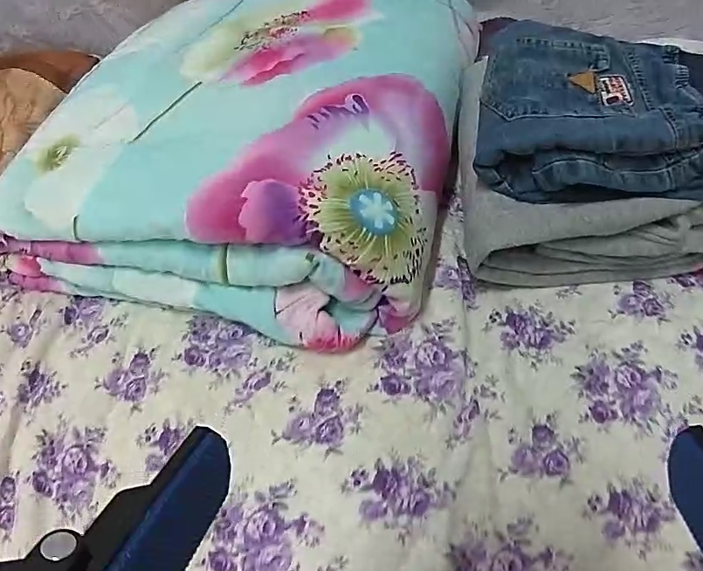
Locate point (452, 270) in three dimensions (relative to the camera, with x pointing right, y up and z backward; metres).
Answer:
(0.082, 0.013, -0.432)

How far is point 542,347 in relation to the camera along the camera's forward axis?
1.267 feet

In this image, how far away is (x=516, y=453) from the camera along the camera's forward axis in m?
0.334

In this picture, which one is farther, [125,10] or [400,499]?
[125,10]

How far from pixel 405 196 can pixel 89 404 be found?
29.0cm

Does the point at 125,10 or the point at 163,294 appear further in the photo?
the point at 125,10

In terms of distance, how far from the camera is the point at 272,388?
38.0 centimetres

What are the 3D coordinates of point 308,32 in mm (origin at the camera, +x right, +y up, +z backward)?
(-50, 248, -489)

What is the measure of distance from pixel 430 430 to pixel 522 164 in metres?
0.204

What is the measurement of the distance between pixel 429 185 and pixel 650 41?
0.393 meters

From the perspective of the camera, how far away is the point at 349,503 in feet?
1.041

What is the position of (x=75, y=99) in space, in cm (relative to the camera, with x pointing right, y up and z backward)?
(-30.6, 19.6, -50.3)

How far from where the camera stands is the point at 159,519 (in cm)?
8.4

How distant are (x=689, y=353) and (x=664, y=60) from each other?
25.3 cm

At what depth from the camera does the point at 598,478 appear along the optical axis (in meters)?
0.313

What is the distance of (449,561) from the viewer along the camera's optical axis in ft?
0.955

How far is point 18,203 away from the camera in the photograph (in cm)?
43.3

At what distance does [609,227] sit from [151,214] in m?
0.342

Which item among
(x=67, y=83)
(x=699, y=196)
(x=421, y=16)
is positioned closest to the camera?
(x=699, y=196)

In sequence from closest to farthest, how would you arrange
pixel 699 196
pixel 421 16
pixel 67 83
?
pixel 699 196, pixel 421 16, pixel 67 83

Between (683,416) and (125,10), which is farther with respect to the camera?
(125,10)

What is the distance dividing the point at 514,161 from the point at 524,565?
0.928 feet

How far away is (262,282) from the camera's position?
38.1 cm
